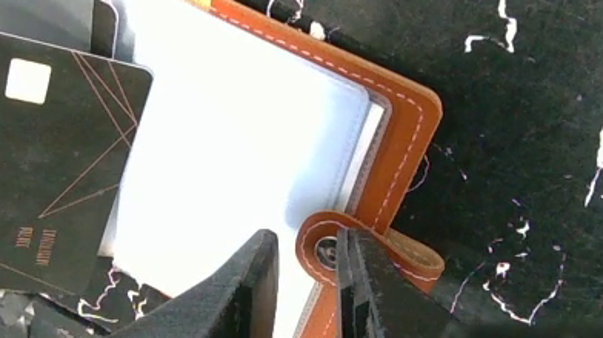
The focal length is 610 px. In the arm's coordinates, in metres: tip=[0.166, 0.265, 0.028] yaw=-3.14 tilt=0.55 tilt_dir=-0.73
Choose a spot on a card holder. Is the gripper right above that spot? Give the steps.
Card holder: pixel (411, 115)
Going straight down, the gripper lands at: (315, 229)
Offset right in the image ≈ 0.021 m
Offset up in the image ≈ 0.033 m
Image right, in the arm's axes = (cos(yaw), sin(yaw)) = (cos(-3.14), sin(-3.14)) = (-1.000, -0.002)
Image up, in the arm's axes = (-sin(yaw), cos(yaw)) = (0.002, -1.000)
Move = offset right × image right + offset up × image up = 0.021 × (-1.000, -0.002) + 0.033 × (0.002, -1.000) = (-0.021, -0.033) m
Target = tip + move = (0.166, 0.265) + (-0.021, -0.033) = (0.145, 0.232) m
Distance to move = √((-0.021)² + (-0.033)²) = 0.039 m
Lined up (within 0.02 m)? 0.039 ≥ 0.02, so no
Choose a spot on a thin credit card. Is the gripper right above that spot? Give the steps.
Thin credit card: pixel (46, 115)
Going straight down, the gripper lands at: (315, 229)
Offset right in the image ≈ -0.067 m
Offset up in the image ≈ 0.024 m
Image right, in the arm's axes = (cos(yaw), sin(yaw)) = (cos(-3.14), sin(-3.14)) = (-1.000, -0.002)
Image up, in the arm's axes = (-sin(yaw), cos(yaw)) = (0.002, -1.000)
Move = offset right × image right + offset up × image up = -0.067 × (-1.000, -0.002) + 0.024 × (0.002, -1.000) = (0.067, -0.024) m
Target = tip + move = (0.166, 0.265) + (0.067, -0.024) = (0.233, 0.241) m
Distance to move = √(0.067² + (-0.024)²) = 0.071 m
Lined up (within 0.02 m)? 0.071 ≥ 0.02, so no
